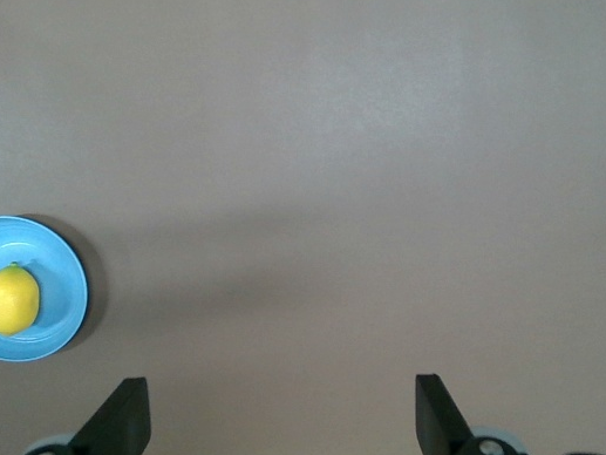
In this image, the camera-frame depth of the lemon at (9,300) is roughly 565 mm.
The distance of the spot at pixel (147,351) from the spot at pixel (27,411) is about 197 mm.
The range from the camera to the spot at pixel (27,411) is 655 mm.
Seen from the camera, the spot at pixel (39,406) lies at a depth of 654 mm.
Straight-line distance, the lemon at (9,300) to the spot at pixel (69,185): 159 mm.
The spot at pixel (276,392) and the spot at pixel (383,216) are 290 mm apart.
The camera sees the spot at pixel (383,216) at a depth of 603 mm.
